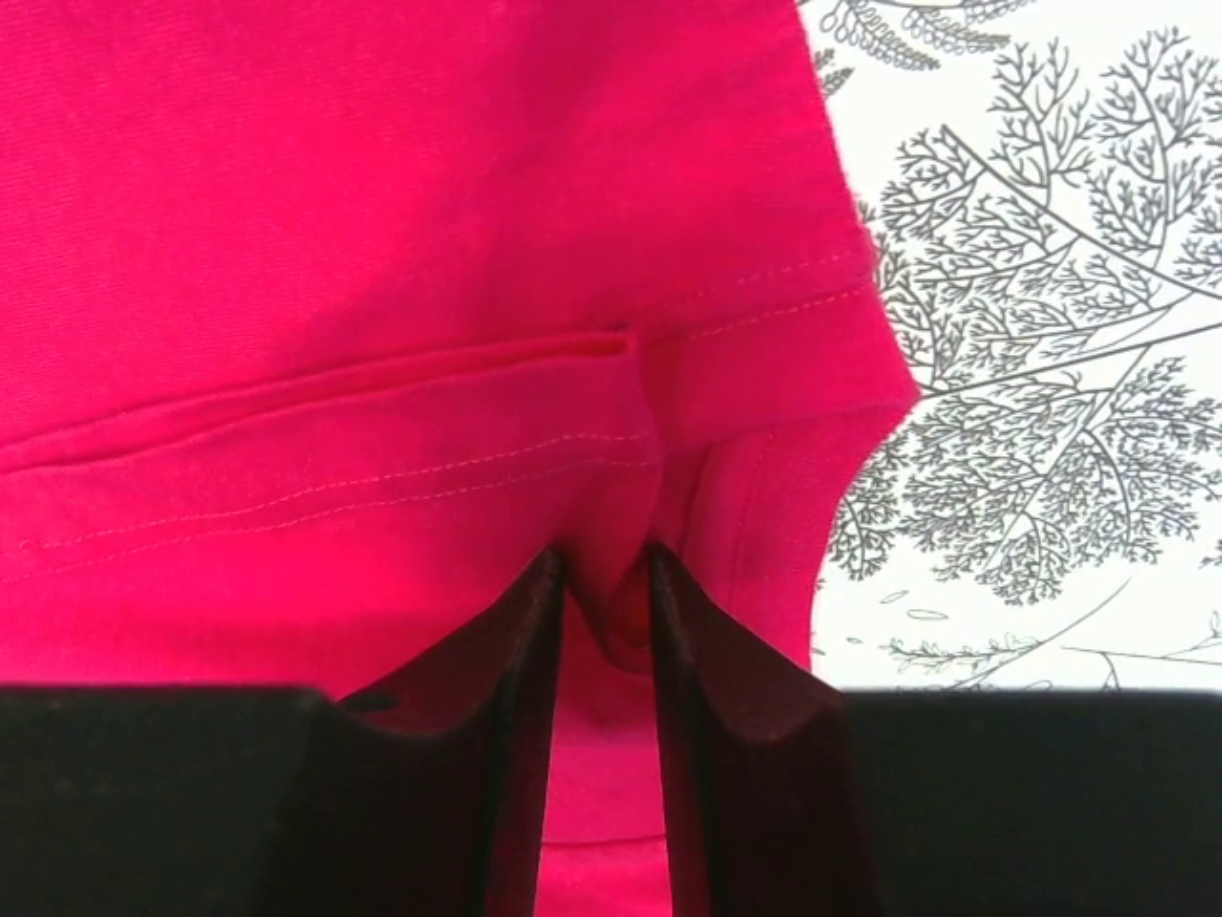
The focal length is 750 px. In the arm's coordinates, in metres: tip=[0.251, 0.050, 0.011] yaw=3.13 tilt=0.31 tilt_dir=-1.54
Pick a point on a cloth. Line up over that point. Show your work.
Cloth: pixel (401, 297)
Going straight down, the gripper lands at: (604, 563)
Error right in the picture ≈ -0.032 m
Error up in the picture ≈ 0.055 m
Picture right, in the arm's axes = (cos(yaw), sin(yaw)) = (cos(3.13), sin(3.13)) = (-1.000, 0.012)
Picture up, in the arm's axes = (-sin(yaw), cos(yaw)) = (-0.012, -1.000)
Move = error right × picture right + error up × picture up = -0.032 × (-1.000, 0.012) + 0.055 × (-0.012, -1.000) = (0.031, -0.055) m
New position = tip + move = (0.251, 0.050) + (0.031, -0.055) = (0.282, -0.005) m
Length of the move = √(0.031² + (-0.055)²) = 0.063 m
Lined up before moving (within 0.02 m)? 0.063 ≥ 0.02, so no
